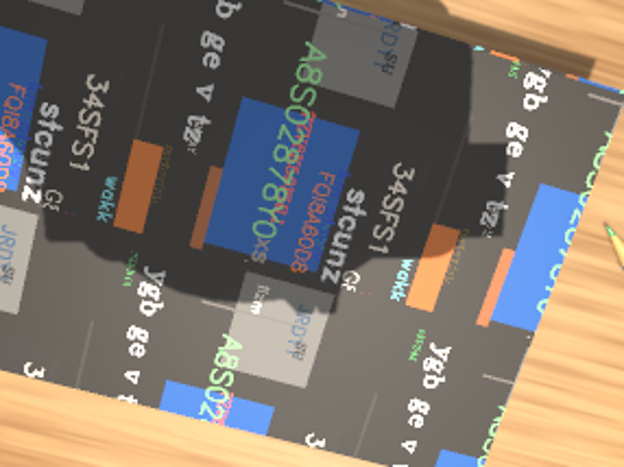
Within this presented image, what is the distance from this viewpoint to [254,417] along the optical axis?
238 millimetres

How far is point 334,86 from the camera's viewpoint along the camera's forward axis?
0.21 m

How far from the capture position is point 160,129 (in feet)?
0.70

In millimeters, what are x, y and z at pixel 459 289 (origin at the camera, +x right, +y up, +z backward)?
(46, -17, -228)

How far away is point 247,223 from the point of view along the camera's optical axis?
22.0cm

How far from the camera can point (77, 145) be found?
212 millimetres

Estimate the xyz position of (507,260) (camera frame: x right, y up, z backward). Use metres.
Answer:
(0.061, -0.008, -0.226)

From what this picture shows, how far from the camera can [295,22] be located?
205 millimetres

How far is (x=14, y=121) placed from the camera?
21.0 centimetres

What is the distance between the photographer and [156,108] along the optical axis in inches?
8.29

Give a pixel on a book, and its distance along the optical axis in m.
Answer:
(228, 195), 0.218 m
